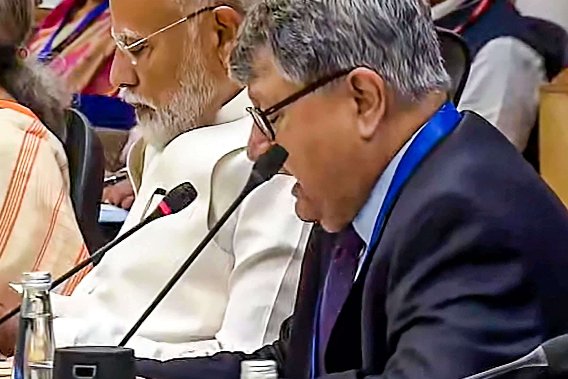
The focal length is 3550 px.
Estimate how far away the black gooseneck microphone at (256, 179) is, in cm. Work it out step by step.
Edge pixels: (288, 153), (118, 344)
Actual size parallel to the image plane ≈ 27.9 cm
Size in pixels = √((288 − 118)² + (344 − 153)²) = 256 px
Distance from the camera = focal length × actual size / size in pixels = 3550 × 27.9 / 256 = 386.9 cm
